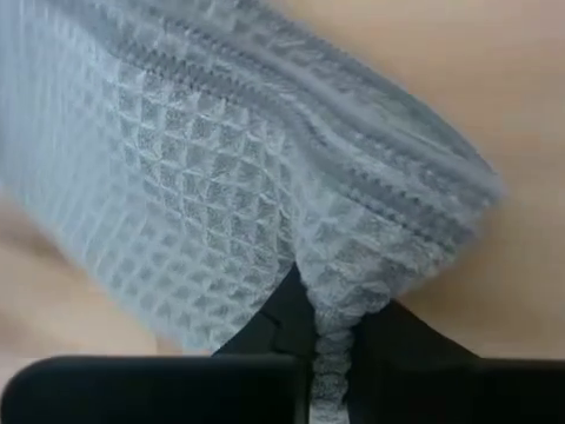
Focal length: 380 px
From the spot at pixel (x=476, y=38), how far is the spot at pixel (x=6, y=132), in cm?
19.6 centimetres

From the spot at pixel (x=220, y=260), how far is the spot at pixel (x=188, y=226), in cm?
1.7 centimetres

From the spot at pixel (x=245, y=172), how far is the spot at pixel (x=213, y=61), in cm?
3.5 centimetres

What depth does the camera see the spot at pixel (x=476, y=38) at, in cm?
8.3 centimetres

